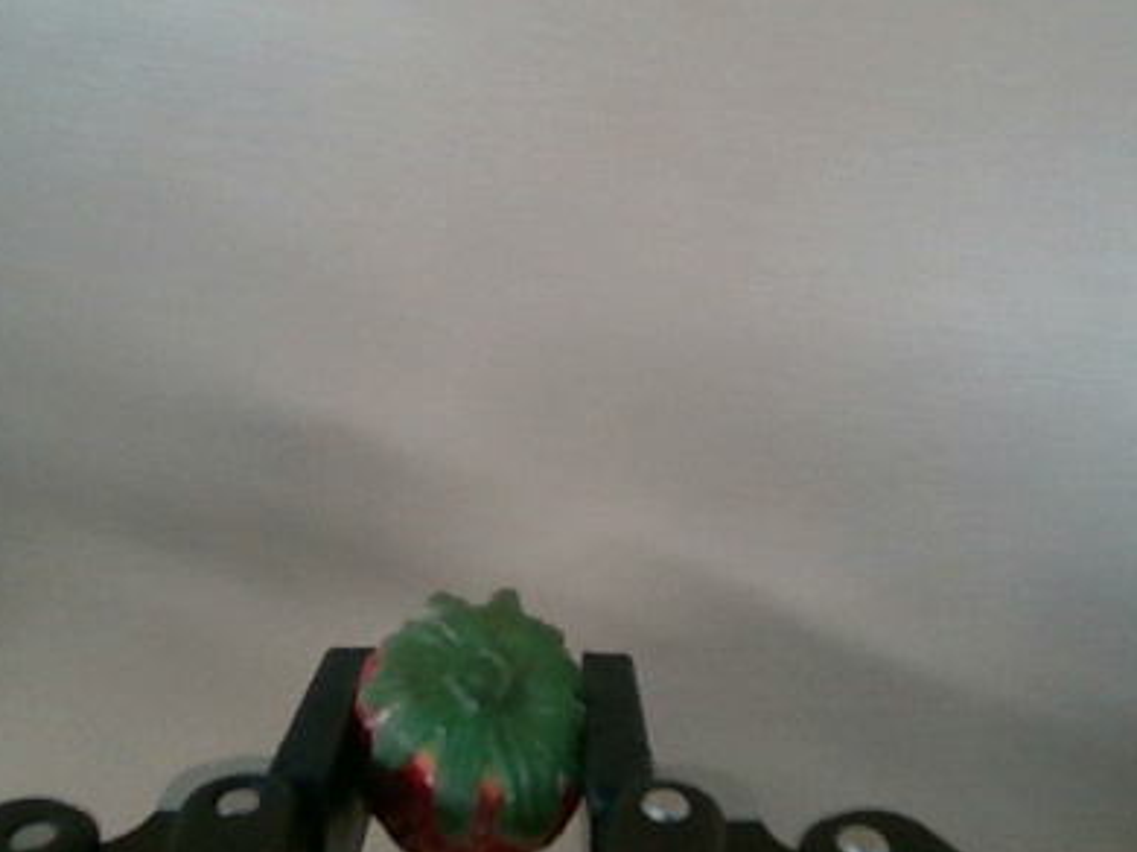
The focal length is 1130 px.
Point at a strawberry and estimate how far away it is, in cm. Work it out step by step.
Location: (470, 730)
Edges: (366, 736), (585, 727)
Apparent size = sqrt((585 - 366)**2 + (736 - 727)**2) = 219 px
Real size ~ 2.6 cm
Distance from the camera = focal length * real size / apparent size = 1130 * 2.6 / 219 = 13.4 cm
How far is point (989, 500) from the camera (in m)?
0.220
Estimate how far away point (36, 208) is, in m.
0.222
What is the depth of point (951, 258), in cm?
21.6
